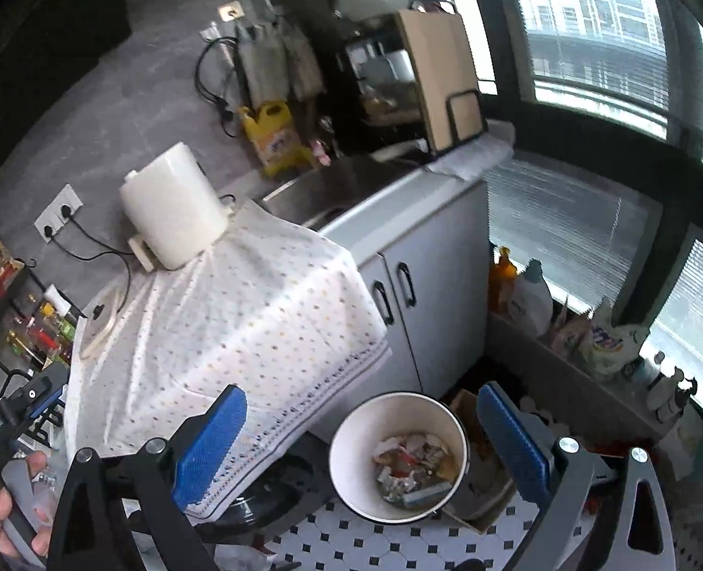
Give me the depth of pixel (407, 87).
=> 55.5 centimetres
Give the depth of pixel (165, 210) relative to the camera.
=> 53.6 centimetres
ok so pixel (174, 277) and pixel (155, 372), which one is further away from the camera in this shot
=> Pixel (174, 277)
Based on this photo, what's the distance between pixel (174, 277) and pixel (155, 372)?
=> 27.4 centimetres
Can you tell how far pixel (503, 513) is from the camera?
=> 71.1 centimetres
